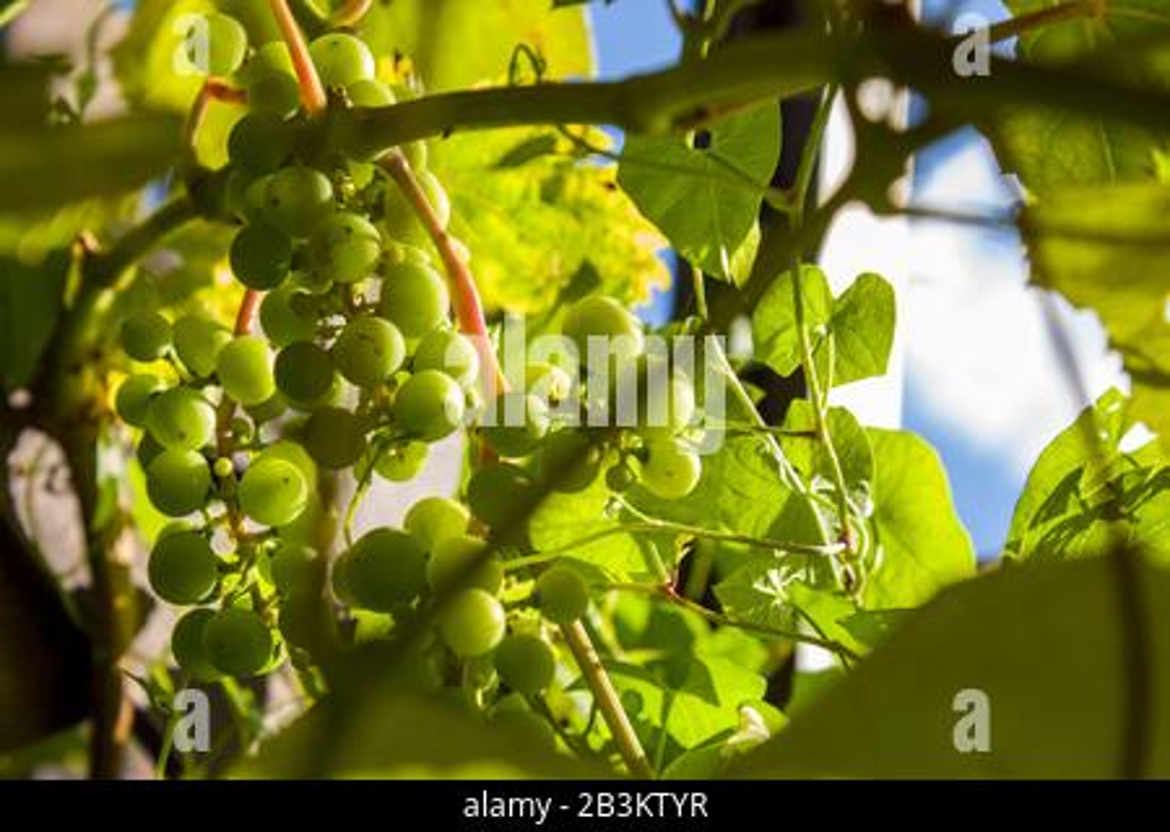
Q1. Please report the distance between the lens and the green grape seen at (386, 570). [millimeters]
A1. The green grape seen at (386, 570) appears at a camera distance of 419 mm.

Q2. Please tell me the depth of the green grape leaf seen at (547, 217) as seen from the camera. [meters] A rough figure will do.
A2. The depth of the green grape leaf seen at (547, 217) is 0.61 m.

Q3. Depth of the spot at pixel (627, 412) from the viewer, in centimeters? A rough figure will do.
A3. The estimated depth of the spot at pixel (627, 412) from the camera is 42 cm.

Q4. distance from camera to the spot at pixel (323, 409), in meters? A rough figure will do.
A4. The z-distance from the camera to the spot at pixel (323, 409) is 0.44 m.

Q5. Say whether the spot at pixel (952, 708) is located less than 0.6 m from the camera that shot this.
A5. yes

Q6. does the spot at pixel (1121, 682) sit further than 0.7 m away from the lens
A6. no

